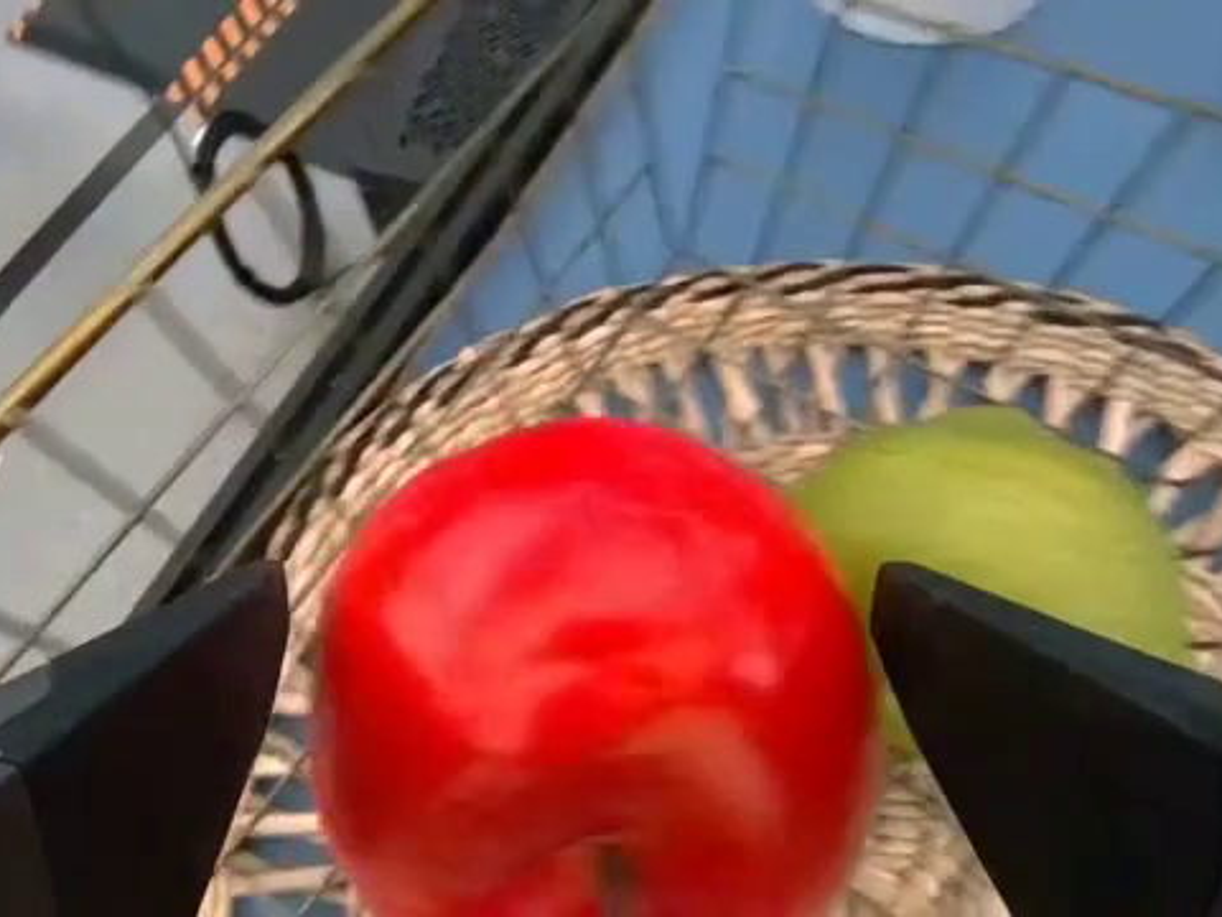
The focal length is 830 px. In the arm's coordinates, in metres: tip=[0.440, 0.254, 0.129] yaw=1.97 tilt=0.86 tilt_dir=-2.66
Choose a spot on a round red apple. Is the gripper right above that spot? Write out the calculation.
Round red apple: at (594, 668)
Spot straight below the gripper: (582, 611)
Error right in the image ≈ 0.001 m
Error up in the image ≈ -0.012 m
Image right, in the arm's axes = (cos(yaw), sin(yaw)) = (cos(1.97), sin(1.97)) = (-0.389, 0.921)
Image up, in the arm's axes = (-sin(yaw), cos(yaw)) = (-0.921, -0.389)
Move = error right · image right + error up · image up = 0.001 · (-0.389, 0.921) + (-0.012) · (-0.921, -0.389) = (0.011, 0.006) m
Goal = tip + move = (0.440, 0.254) + (0.011, 0.006) = (0.451, 0.260) m
Length of the move = √(0.011² + 0.006²) = 0.013 m
Lined up (within 0.02 m)? 0.013 < 0.02, so yes
